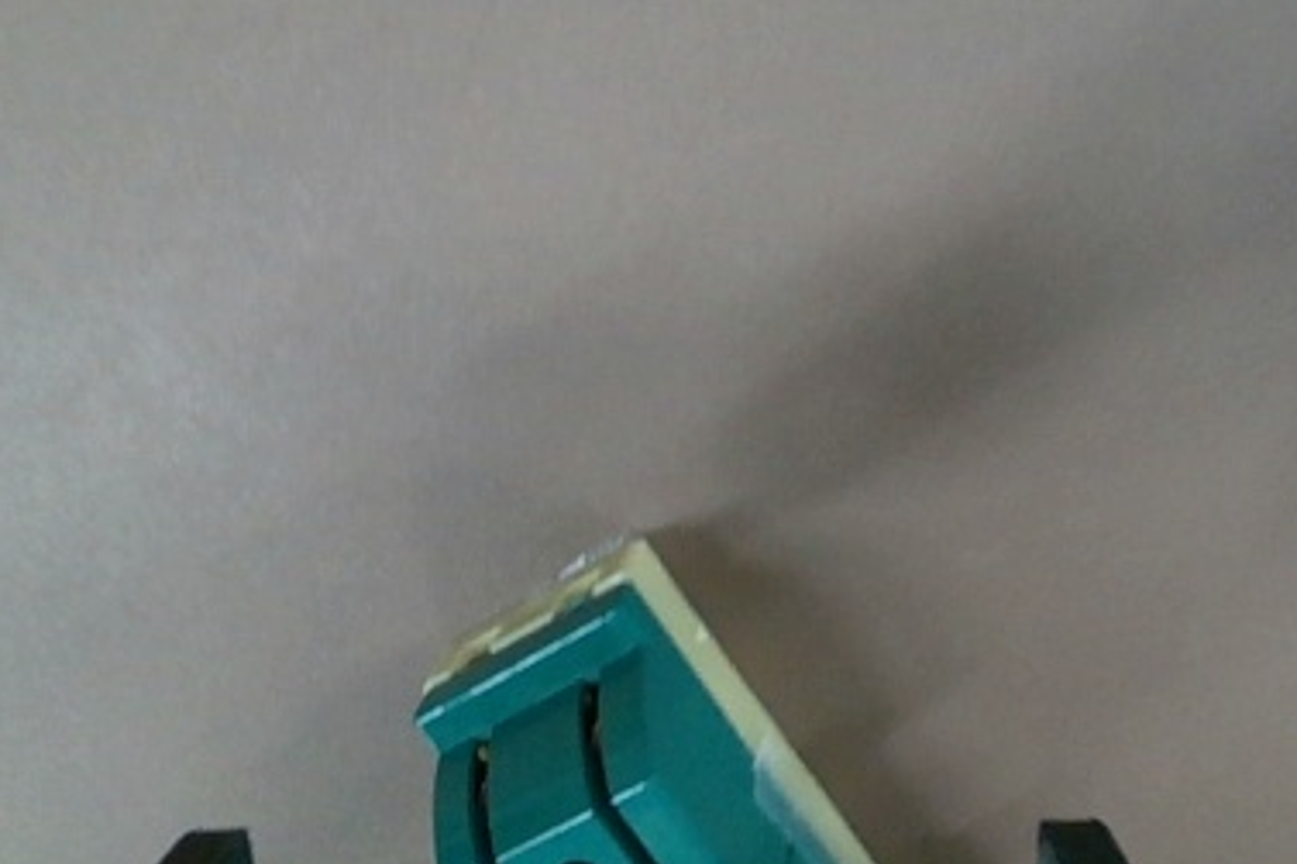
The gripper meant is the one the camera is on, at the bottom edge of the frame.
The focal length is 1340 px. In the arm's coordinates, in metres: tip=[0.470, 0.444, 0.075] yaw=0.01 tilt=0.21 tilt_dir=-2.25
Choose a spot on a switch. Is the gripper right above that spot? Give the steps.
Switch: at (627, 824)
Going straight down, the gripper lands at: (728, 588)
Error right in the image ≈ -0.010 m
Error up in the image ≈ -0.020 m
Image right, in the arm's axes = (cos(yaw), sin(yaw)) = (cos(0.01), sin(0.01)) = (1.000, 0.010)
Image up, in the arm's axes = (-sin(yaw), cos(yaw)) = (-0.010, 1.000)
Move = error right × image right + error up × image up = -0.010 × (1.000, 0.010) + (-0.020) × (-0.010, 1.000) = (-0.010, -0.020) m
New position = tip + move = (0.470, 0.444) + (-0.010, -0.020) = (0.460, 0.424) m
Length of the move = √((-0.010)² + (-0.020)²) = 0.022 m
Lined up (within 0.02 m)? 0.022 ≥ 0.02, so no
